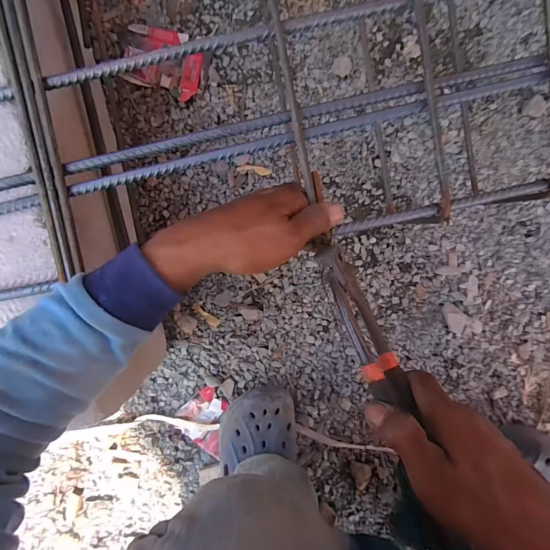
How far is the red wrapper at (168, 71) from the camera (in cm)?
45.5
